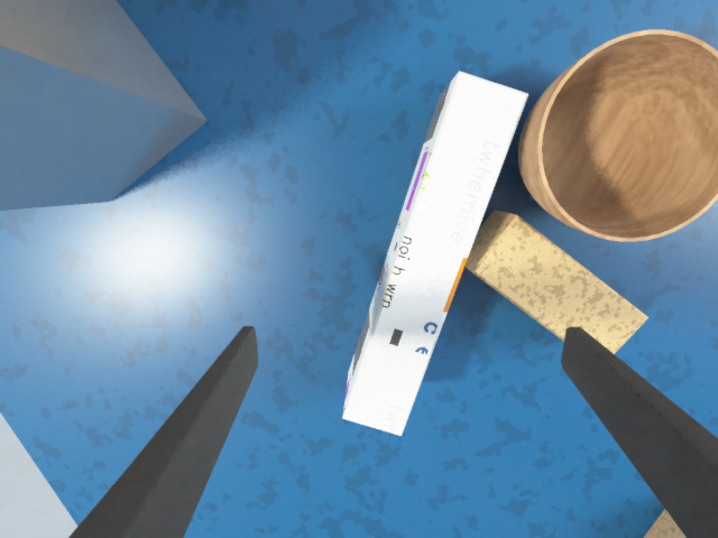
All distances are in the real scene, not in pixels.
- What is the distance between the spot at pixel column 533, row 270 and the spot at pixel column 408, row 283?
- Approximately 4.2 centimetres
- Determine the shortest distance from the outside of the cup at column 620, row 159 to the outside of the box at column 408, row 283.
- Approximately 0.5 centimetres
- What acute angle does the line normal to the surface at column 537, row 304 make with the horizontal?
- Approximately 90°
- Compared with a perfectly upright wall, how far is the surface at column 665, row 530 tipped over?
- Approximately 0°
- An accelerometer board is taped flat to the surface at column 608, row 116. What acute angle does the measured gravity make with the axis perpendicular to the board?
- Approximately 0°
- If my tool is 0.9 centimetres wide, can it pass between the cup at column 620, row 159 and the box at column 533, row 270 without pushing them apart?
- No
